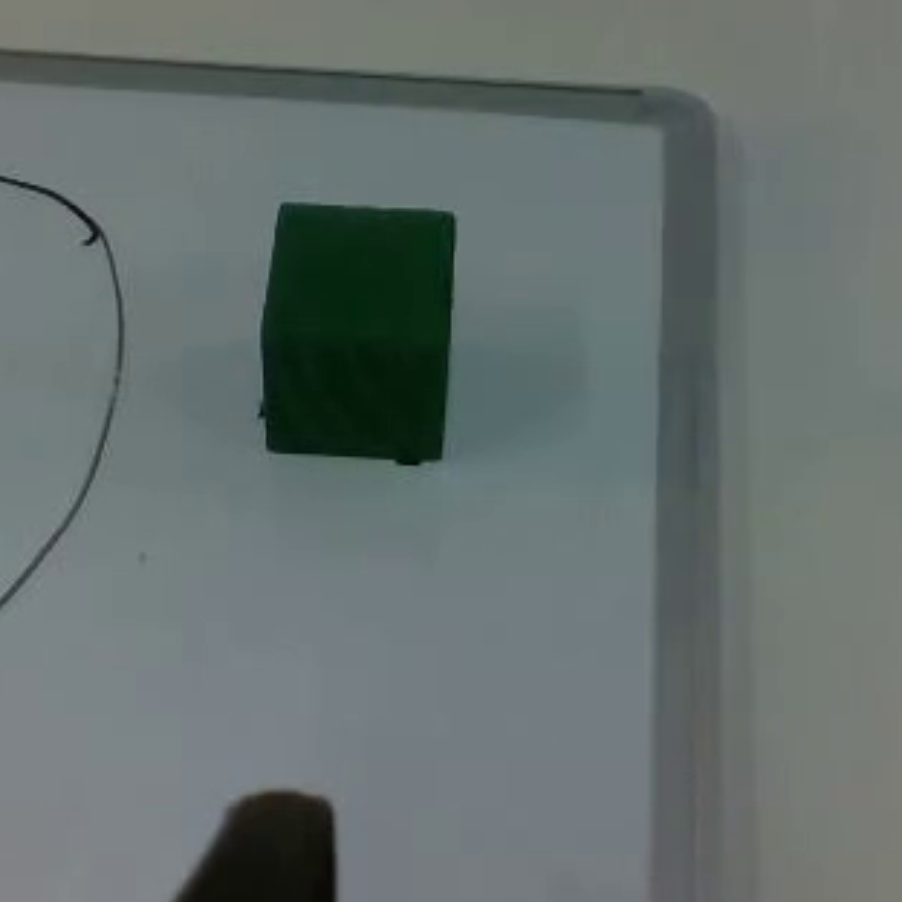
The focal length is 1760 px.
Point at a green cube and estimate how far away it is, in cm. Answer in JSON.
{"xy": [359, 336], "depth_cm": 44.7}
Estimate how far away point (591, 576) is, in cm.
46.0
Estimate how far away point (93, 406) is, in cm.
50.0
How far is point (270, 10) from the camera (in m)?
0.63
